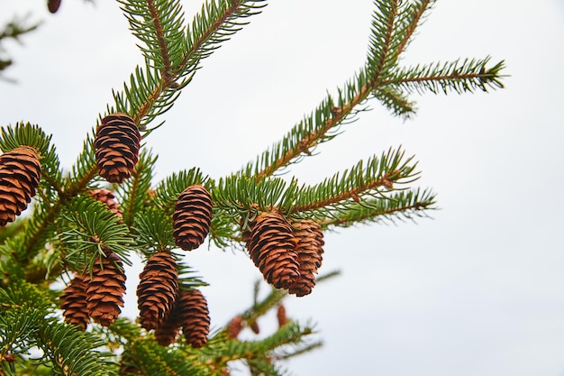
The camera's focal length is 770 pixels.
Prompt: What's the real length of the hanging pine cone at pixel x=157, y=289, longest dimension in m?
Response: 0.045 meters

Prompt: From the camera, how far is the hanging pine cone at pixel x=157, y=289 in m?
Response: 0.435 meters

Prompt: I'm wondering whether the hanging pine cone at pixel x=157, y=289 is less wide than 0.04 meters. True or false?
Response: True

